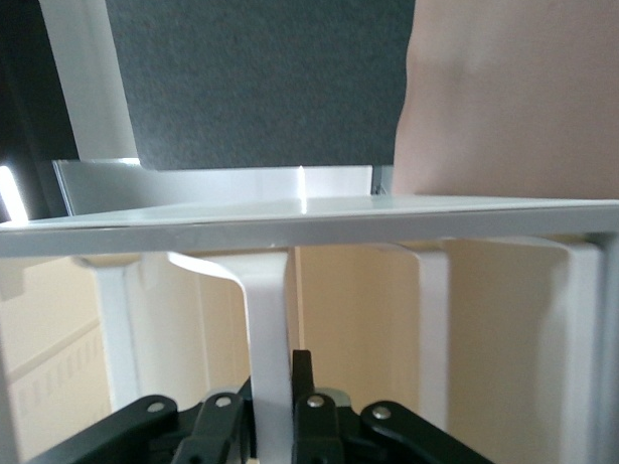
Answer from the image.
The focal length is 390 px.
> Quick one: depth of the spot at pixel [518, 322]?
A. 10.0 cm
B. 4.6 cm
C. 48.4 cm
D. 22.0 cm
D
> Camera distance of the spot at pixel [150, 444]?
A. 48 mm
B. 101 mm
B
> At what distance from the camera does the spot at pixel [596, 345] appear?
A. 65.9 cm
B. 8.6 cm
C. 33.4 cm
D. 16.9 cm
D
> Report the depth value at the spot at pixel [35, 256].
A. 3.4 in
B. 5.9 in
B
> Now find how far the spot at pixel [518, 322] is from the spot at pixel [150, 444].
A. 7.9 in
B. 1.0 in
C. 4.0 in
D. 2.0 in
A
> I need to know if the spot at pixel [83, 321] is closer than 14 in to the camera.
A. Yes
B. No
A
